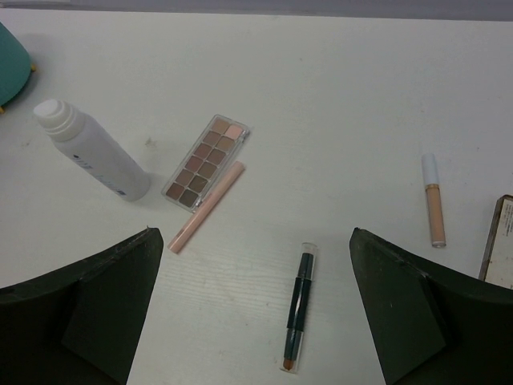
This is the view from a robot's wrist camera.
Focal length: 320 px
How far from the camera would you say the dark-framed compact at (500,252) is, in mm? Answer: 299 millimeters
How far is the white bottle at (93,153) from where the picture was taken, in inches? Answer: 11.8 inches
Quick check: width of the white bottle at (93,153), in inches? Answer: 1.6 inches
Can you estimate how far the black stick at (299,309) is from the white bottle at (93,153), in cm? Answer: 24.8 centimeters
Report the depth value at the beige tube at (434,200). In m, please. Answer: 0.328 meters
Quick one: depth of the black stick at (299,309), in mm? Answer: 303 millimeters
